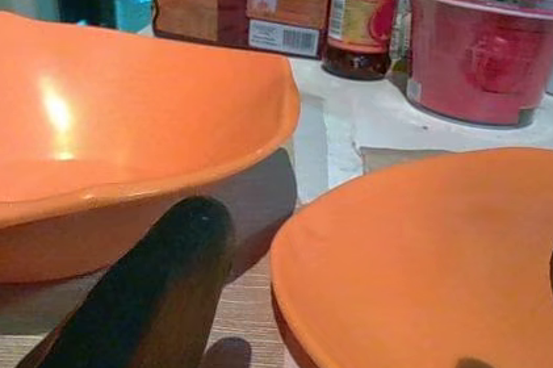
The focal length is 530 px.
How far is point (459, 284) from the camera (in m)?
0.19
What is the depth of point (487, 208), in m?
0.25
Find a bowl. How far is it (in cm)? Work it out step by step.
Pixel: (485, 54)
Opposite edges: (482, 124), (497, 1)
Size in pixels = sqrt((497 - 482)^2 + (124 - 1)^2) = 124 px
Real size ≈ 8.5 cm
Depth = focal length * real size / size in pixels = 530 * 8.5 / 124 = 36.3 cm
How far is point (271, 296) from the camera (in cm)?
18.6
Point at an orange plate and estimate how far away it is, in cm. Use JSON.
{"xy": [411, 285], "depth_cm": 18.8}
